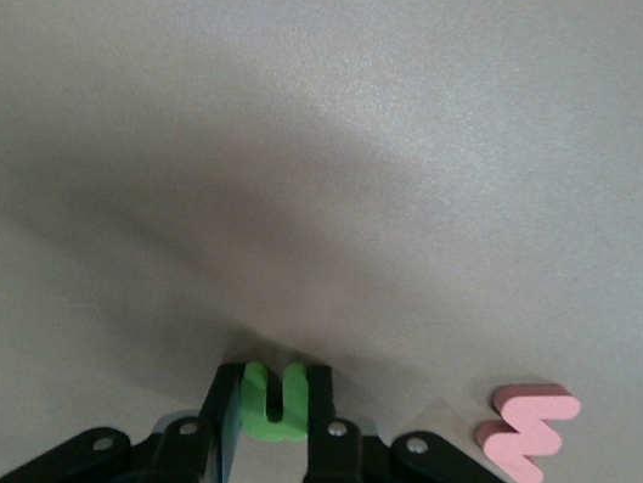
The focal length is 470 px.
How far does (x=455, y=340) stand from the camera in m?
0.158

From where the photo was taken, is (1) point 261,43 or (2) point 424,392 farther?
(2) point 424,392

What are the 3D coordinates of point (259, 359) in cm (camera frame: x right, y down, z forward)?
(-2.1, 3.9, 15.7)

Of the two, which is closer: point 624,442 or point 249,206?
point 249,206

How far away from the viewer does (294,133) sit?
5.60 inches

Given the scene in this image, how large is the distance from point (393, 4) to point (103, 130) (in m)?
0.095

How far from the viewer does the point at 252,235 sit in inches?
5.84

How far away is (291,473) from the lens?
167mm

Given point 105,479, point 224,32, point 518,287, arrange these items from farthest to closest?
point 518,287 → point 224,32 → point 105,479

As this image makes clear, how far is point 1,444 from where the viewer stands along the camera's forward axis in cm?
16.1

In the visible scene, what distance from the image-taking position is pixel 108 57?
0.135 meters

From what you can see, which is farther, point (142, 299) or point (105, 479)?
point (142, 299)

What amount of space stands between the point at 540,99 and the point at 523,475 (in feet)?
0.405

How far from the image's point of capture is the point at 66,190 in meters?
0.143

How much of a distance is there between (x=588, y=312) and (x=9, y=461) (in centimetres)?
20.5

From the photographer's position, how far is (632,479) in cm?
17.2

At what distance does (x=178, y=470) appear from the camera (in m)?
0.100

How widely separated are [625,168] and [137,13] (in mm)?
156

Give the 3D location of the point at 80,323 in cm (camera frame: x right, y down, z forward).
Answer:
(-7.9, 2.7, 15.2)

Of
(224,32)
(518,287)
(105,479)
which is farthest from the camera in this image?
(518,287)

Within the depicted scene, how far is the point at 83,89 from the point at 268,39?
0.058 m

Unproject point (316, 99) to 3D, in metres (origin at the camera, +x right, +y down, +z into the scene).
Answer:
(-0.002, -0.043, 0.140)

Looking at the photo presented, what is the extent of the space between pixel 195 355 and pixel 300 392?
3.7 cm
